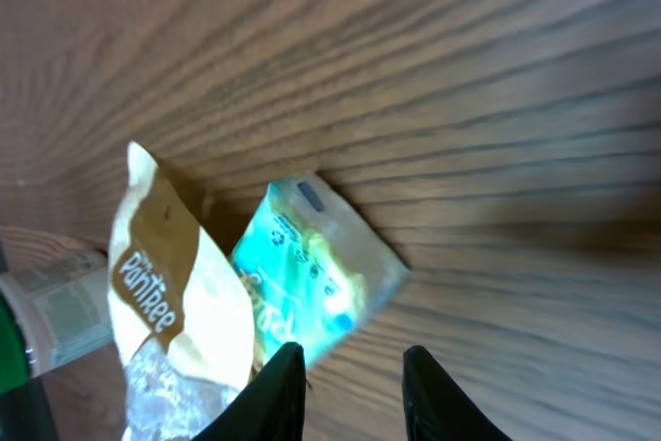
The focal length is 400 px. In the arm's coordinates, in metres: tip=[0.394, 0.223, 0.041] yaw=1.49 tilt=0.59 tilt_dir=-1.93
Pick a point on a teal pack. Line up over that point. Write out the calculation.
Teal pack: pixel (318, 268)
Spot straight below the gripper: (433, 291)
Gap right in the image ≈ -0.026 m
Gap up in the image ≈ 0.012 m
Image right, in the arm's axes = (cos(yaw), sin(yaw)) = (cos(1.49), sin(1.49)) = (0.081, 0.997)
Image up, in the arm's axes = (-sin(yaw), cos(yaw)) = (-0.997, 0.081)
Move = gap right × image right + gap up × image up = -0.026 × (0.081, 0.997) + 0.012 × (-0.997, 0.081) = (-0.014, -0.025) m
New position = tip + move = (0.394, 0.223) + (-0.014, -0.025) = (0.380, 0.198) m
Distance to move = √((-0.014)² + (-0.025)²) = 0.029 m
Lined up already (within 0.02 m)? 0.029 ≥ 0.02, so no
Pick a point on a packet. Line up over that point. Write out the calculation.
Packet: pixel (180, 308)
Spot straight below the gripper: (433, 291)
Gap right in the image ≈ -0.094 m
Gap up in the image ≈ -0.020 m
Image right, in the arm's axes = (cos(yaw), sin(yaw)) = (cos(1.49), sin(1.49)) = (0.081, 0.997)
Image up, in the arm's axes = (-sin(yaw), cos(yaw)) = (-0.997, 0.081)
Move = gap right × image right + gap up × image up = -0.094 × (0.081, 0.997) + (-0.020) × (-0.997, 0.081) = (0.012, -0.095) m
New position = tip + move = (0.394, 0.223) + (0.012, -0.095) = (0.406, 0.128) m
Distance to move = √(0.012² + (-0.095)²) = 0.096 m
Lined up already (within 0.02 m)? 0.096 ≥ 0.02, so no
